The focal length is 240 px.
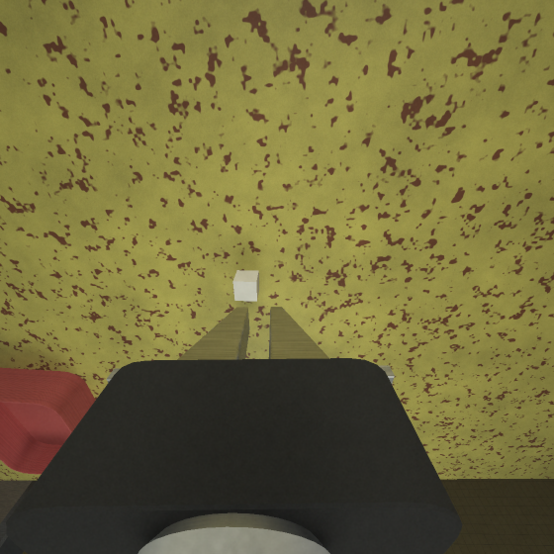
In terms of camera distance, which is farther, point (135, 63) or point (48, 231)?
point (48, 231)

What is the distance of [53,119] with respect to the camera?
0.161m

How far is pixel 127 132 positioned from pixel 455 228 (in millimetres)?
254

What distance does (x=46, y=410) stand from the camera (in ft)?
1.087

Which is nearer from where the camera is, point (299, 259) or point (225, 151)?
point (225, 151)

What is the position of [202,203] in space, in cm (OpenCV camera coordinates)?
(-5.8, -5.8, 18.6)

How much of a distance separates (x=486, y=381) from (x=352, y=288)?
0.214 metres

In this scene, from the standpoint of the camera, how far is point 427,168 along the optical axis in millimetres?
169

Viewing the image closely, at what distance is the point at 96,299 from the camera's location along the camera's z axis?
23.6 cm

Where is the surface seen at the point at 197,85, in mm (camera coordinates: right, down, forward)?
(-50, -120, 150)

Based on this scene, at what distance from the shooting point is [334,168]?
17.1 cm

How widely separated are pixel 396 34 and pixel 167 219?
190 millimetres

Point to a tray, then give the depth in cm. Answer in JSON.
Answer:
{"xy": [37, 423], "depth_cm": 35.0}

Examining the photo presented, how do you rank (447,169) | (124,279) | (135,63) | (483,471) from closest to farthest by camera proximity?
(135,63) → (447,169) → (124,279) → (483,471)

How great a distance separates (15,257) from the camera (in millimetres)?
216

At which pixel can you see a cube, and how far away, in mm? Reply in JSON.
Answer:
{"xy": [246, 285], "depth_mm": 199}

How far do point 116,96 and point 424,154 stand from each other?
8.23 inches

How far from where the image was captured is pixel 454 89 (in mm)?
147

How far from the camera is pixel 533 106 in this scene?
149mm
